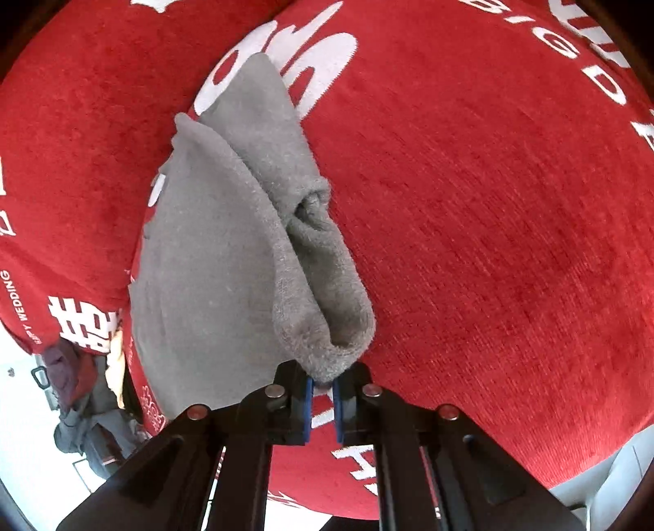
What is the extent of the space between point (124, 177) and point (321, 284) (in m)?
0.328

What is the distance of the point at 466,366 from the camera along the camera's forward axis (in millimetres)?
90

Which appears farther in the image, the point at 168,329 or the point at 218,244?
the point at 168,329

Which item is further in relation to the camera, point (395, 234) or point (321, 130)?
point (321, 130)

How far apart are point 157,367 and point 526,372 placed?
39.6 cm

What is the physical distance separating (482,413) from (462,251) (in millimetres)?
75

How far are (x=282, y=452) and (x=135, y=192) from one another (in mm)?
382

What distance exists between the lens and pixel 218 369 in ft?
0.612

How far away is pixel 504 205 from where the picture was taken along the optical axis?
7.7 centimetres

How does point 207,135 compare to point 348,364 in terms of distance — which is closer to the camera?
point 348,364

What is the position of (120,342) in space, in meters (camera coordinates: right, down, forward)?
(-0.656, 0.207, 0.610)

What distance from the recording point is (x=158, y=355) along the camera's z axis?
0.277m

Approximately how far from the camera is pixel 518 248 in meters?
0.075

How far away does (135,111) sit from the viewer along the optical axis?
0.176 m

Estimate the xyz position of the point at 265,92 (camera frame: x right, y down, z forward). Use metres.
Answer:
(-0.036, -0.121, 0.127)

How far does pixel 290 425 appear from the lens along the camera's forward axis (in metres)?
0.068

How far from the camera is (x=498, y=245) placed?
0.080 meters
